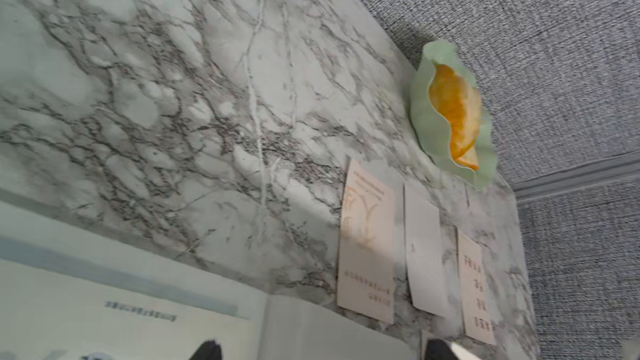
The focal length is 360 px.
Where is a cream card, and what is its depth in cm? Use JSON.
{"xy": [368, 199], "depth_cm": 39.4}
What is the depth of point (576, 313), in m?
0.707
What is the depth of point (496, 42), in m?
0.598
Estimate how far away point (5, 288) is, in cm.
15.3
